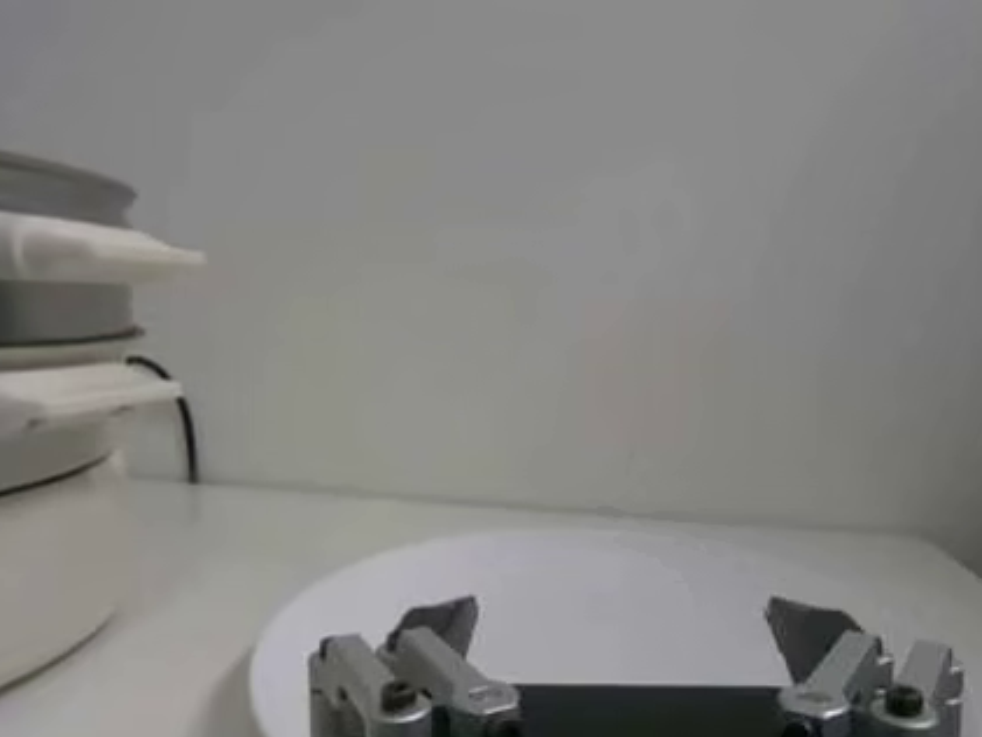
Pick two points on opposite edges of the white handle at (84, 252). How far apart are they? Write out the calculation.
True size: about 2.4 cm
Endpoints: (84, 283), (85, 222)
Size in pixels = sqrt((85 - 84)^2 + (283 - 222)^2) = 61 px
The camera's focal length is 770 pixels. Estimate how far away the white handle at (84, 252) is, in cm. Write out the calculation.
Distance = focal length * true size / size in pixels = 770 * 2.4 / 61 = 30.3 cm
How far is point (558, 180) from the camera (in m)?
0.612
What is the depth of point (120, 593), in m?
0.393
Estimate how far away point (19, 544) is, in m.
0.318
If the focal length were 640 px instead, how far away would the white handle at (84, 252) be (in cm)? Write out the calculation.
Distance = focal length * true size / size in pixels = 640 * 2.4 / 61 = 25.2 cm
